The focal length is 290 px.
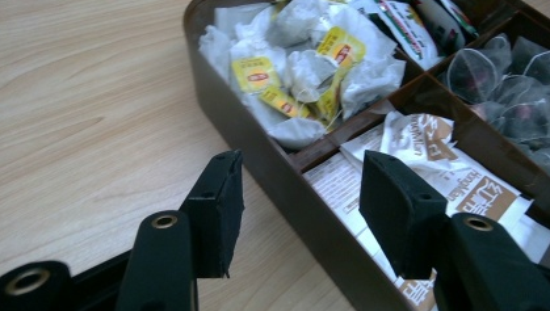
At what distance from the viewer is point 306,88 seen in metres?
0.173

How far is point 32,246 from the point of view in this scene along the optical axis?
6.26 inches

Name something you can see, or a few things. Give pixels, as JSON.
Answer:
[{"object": "dark see-through bags", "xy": [515, 83]}]

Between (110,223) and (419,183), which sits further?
(110,223)

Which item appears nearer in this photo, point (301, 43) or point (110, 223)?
point (110, 223)

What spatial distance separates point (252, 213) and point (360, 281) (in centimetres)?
7.7

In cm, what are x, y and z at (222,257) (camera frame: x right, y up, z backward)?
(-1.4, -2.7, -7.4)

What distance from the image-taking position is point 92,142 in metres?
0.193

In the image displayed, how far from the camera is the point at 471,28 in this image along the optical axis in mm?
246

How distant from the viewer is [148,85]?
220 millimetres

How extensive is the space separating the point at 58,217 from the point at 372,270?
0.177 meters

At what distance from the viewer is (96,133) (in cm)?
19.6

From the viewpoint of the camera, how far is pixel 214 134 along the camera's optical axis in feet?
0.683

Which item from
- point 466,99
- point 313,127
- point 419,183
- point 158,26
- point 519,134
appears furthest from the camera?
point 158,26

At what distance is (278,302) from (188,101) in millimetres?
154

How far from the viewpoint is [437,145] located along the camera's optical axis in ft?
0.576

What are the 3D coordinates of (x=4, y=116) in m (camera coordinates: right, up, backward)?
(-0.185, 0.027, -0.193)

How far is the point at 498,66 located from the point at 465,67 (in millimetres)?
36
